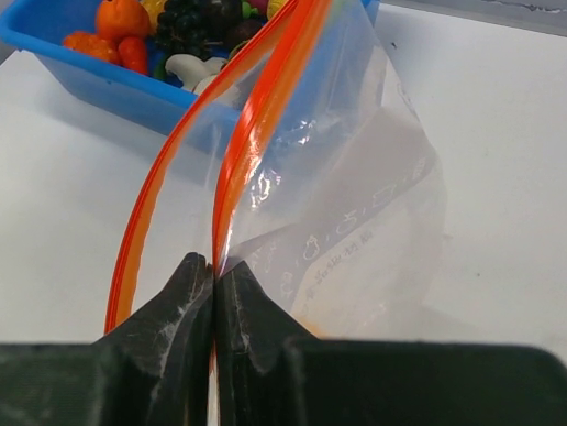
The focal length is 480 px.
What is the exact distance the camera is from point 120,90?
0.499m

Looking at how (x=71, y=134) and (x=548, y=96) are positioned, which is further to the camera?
(x=71, y=134)

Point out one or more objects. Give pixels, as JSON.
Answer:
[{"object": "zip-top bag", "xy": [355, 200]}, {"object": "red-orange zipper", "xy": [259, 101]}]

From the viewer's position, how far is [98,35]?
0.592 metres

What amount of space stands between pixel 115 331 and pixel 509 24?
632 millimetres

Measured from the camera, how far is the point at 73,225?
0.504m

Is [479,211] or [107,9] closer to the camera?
[479,211]

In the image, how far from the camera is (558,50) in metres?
0.557

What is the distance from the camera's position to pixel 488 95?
53.4 cm

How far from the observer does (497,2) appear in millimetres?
610

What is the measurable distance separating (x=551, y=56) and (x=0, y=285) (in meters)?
0.648

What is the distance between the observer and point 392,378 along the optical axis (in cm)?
3.4

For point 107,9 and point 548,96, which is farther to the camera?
point 107,9

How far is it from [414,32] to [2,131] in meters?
0.546

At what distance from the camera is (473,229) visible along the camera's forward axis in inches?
17.99

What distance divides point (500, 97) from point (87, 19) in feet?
1.673

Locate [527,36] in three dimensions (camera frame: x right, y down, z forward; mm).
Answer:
(274, -200, 571)

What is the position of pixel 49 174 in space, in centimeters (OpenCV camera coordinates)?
(-28.4, -4.7, 54.6)
